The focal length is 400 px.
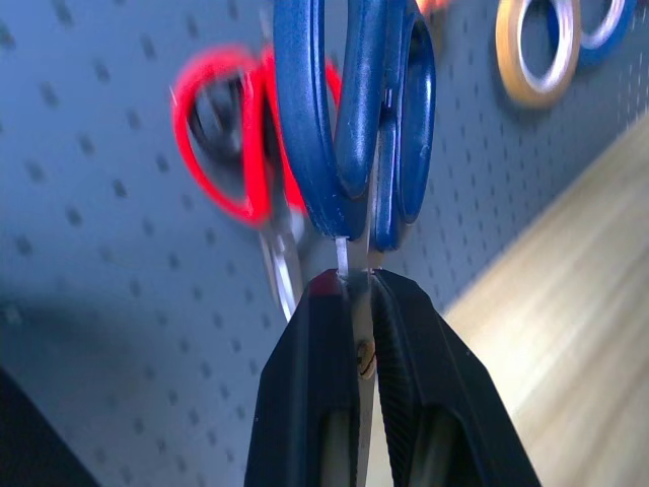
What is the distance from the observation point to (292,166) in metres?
0.075

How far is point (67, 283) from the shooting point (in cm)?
19.7

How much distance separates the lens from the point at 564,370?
29.3cm

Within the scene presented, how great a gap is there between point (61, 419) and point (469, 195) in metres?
0.328

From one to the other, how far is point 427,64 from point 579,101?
367 millimetres

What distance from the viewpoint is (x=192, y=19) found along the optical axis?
18.9cm

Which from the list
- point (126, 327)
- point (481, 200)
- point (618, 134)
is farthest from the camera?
point (618, 134)

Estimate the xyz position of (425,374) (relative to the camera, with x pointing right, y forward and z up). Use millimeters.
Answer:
(16, 64, -21)

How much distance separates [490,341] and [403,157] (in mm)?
264

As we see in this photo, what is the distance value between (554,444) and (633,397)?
6.2 cm

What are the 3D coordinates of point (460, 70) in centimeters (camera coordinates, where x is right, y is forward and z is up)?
(10.1, 29.6, 13.1)

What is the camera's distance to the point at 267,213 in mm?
214

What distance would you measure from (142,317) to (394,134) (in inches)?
7.04

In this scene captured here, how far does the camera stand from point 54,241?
0.189m

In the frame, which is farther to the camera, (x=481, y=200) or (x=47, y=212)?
(x=481, y=200)

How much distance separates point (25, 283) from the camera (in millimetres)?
188

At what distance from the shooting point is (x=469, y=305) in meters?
0.368

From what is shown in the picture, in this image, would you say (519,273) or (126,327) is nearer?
(126,327)

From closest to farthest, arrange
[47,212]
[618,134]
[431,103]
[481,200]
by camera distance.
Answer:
1. [431,103]
2. [47,212]
3. [481,200]
4. [618,134]

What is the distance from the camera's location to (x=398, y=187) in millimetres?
115

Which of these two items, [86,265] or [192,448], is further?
[192,448]

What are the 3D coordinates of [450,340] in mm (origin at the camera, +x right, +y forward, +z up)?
(22, 71, -17)
